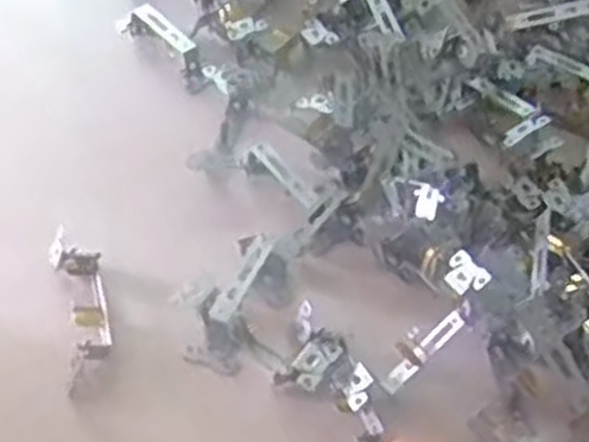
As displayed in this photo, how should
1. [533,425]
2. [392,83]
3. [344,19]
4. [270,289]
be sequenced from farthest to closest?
[344,19]
[392,83]
[270,289]
[533,425]

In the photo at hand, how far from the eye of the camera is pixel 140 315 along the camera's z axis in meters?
0.562

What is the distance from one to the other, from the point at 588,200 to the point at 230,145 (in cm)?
25.5

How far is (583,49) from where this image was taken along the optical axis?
26.91 inches

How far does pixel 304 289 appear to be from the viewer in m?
0.576

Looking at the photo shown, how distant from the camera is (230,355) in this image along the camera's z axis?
547mm

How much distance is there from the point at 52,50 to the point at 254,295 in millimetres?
309

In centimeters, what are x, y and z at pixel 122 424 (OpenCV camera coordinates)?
(-9.7, 11.6, 52.3)

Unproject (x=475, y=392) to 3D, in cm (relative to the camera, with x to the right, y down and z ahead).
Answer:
(10.8, 10.2, 53.8)

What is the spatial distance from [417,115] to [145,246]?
223 mm

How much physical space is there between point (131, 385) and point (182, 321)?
48 mm

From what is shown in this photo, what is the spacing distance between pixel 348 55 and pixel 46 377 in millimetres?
333

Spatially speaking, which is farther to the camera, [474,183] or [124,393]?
[474,183]

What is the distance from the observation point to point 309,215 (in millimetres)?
600

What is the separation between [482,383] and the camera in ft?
1.782

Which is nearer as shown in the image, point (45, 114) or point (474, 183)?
point (474, 183)

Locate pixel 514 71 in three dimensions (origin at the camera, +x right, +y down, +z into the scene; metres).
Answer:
(0.163, -0.110, 0.661)

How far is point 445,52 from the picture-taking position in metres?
0.639

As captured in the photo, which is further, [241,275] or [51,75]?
[51,75]

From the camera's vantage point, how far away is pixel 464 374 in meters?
0.540

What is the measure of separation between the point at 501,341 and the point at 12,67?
0.450 m

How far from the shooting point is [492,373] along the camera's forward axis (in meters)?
0.546

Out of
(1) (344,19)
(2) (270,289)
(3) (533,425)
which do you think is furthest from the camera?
(1) (344,19)
